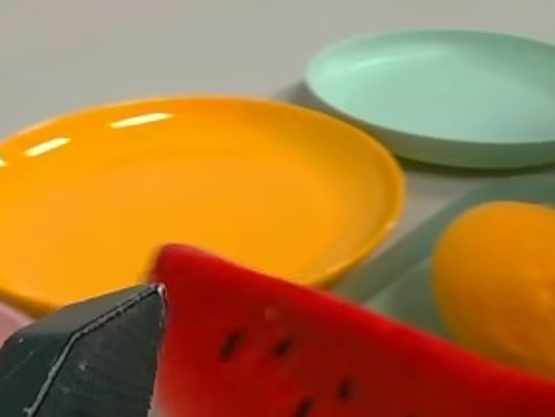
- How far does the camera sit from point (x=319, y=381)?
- It's roughly 0.160 metres from the lens.
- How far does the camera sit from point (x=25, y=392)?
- It's roughly 0.069 metres from the lens.
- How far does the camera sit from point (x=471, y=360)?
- It's roughly 0.143 metres from the lens.
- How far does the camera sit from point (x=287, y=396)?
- It's roughly 0.164 metres from the lens.
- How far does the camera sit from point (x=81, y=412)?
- It's roughly 0.074 metres from the lens.
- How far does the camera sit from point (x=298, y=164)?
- It's roughly 0.399 metres from the lens.
